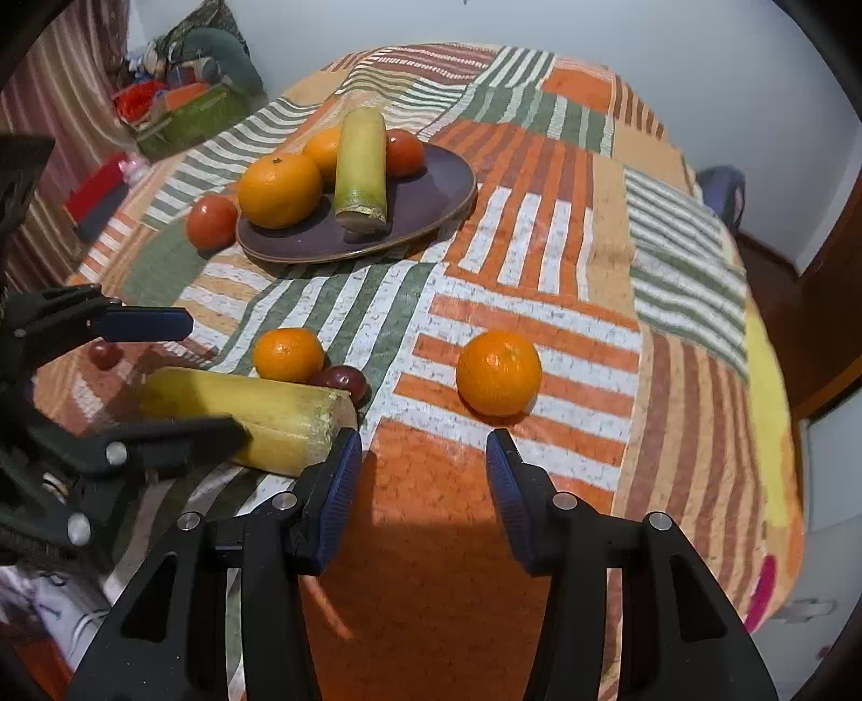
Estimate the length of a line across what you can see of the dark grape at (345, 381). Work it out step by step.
Physical size ≈ 2.5 cm
Endpoints: (322, 369), (370, 395)
Size in the image = √((370 − 322)² + (395 − 369)²) = 55 px
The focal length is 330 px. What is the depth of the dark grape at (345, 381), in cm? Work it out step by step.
Distance from the camera = focal length × physical size / size in the image = 330 × 2.5 / 55 = 15.0 cm
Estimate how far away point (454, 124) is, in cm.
32.9
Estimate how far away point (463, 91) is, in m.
0.379
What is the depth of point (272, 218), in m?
0.209
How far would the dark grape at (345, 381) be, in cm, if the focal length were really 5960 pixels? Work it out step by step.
Distance from the camera = focal length × physical size / size in the image = 5960 × 2.5 / 55 = 270.9 cm
